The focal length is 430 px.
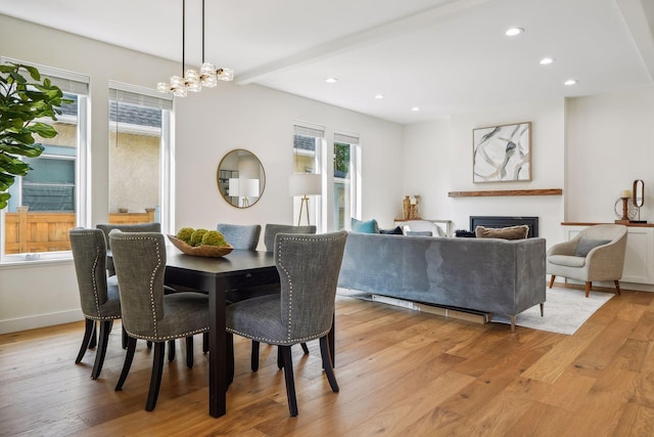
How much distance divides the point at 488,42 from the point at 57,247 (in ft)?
14.7

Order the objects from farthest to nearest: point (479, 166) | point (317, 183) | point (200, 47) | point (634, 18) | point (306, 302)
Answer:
point (479, 166)
point (317, 183)
point (200, 47)
point (634, 18)
point (306, 302)

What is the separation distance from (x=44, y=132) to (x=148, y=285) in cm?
86

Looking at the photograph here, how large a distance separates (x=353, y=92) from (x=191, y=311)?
4.36 metres

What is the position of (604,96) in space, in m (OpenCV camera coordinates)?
(3.85, -1.69, 6.02)

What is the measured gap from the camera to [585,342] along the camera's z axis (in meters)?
3.38

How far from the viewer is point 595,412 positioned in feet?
7.21

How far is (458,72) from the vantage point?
198 inches

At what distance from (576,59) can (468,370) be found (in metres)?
3.67

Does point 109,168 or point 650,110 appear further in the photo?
point 650,110

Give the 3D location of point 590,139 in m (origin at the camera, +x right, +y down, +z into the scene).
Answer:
(3.74, -1.12, 6.16)

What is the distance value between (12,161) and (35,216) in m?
2.71

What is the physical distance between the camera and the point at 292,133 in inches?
236

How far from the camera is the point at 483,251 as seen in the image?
3.70m

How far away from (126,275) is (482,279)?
2.82 meters

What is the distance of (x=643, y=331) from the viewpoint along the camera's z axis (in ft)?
12.1

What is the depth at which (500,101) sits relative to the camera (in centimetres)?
643

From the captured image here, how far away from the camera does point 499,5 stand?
334 centimetres

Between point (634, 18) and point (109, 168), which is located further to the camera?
point (109, 168)

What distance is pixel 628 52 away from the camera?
14.5ft

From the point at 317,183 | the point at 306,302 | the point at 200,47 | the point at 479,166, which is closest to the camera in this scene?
the point at 306,302

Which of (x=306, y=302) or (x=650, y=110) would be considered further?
(x=650, y=110)

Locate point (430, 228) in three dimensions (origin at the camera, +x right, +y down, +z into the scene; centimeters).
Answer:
(149, 15, 625)
